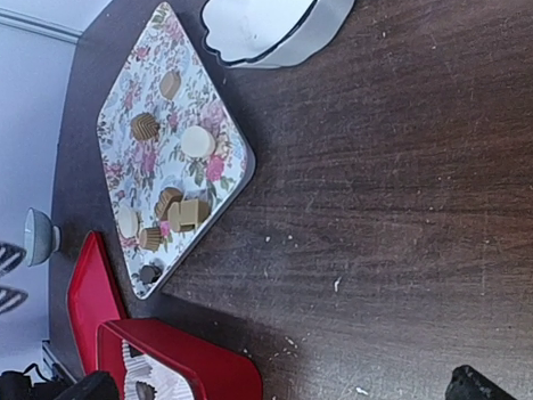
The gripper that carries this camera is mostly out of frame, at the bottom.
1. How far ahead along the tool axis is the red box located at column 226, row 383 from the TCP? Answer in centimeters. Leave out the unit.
10.7
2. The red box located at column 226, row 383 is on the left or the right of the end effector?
left
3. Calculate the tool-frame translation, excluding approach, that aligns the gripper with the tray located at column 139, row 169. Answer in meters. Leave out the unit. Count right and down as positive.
[-0.159, 0.062]
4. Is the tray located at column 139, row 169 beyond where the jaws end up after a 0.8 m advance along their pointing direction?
no
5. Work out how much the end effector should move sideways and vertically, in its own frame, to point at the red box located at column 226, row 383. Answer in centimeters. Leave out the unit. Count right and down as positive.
[-3.6, 13.3]
